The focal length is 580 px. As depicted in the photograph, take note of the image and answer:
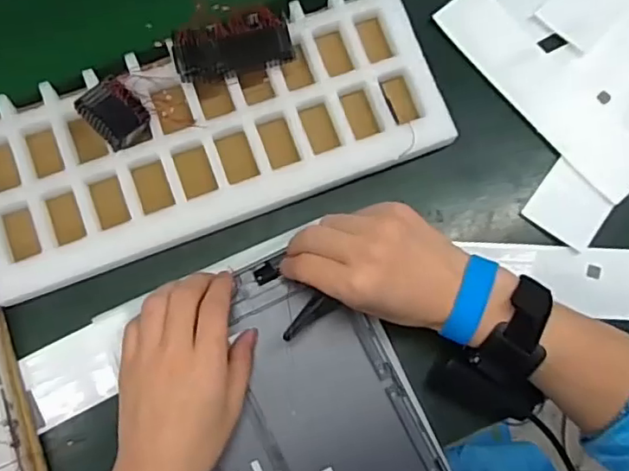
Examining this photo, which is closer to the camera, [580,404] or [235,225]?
[580,404]

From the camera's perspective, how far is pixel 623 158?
19.49 inches

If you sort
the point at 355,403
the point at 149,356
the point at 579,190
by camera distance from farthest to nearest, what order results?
the point at 579,190 > the point at 355,403 > the point at 149,356

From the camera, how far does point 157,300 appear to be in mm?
391

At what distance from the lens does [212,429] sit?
372 millimetres

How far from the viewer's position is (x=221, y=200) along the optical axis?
443mm

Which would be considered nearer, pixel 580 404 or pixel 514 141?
pixel 580 404

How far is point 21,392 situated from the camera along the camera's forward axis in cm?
41.4

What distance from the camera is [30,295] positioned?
409 millimetres

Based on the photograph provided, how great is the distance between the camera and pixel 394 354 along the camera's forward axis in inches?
17.54

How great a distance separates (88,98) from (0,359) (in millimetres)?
203

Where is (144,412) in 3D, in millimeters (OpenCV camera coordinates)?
(-111, 116, 366)

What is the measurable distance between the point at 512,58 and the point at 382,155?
0.506 ft

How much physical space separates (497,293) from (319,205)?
6.10 inches

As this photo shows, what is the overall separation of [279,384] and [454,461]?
0.789 feet

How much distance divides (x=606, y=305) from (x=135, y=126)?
0.395m

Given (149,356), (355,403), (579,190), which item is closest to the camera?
(149,356)

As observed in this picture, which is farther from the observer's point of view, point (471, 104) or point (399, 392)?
point (471, 104)

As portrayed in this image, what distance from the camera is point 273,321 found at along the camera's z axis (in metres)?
0.442

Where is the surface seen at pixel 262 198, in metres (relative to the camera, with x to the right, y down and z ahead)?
(-0.041, -0.028, 0.447)

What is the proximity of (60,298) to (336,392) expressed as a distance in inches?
8.68

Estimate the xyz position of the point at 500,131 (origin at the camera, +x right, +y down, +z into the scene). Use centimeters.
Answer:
(15.3, -8.5, 48.9)

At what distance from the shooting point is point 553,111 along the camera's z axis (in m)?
0.498
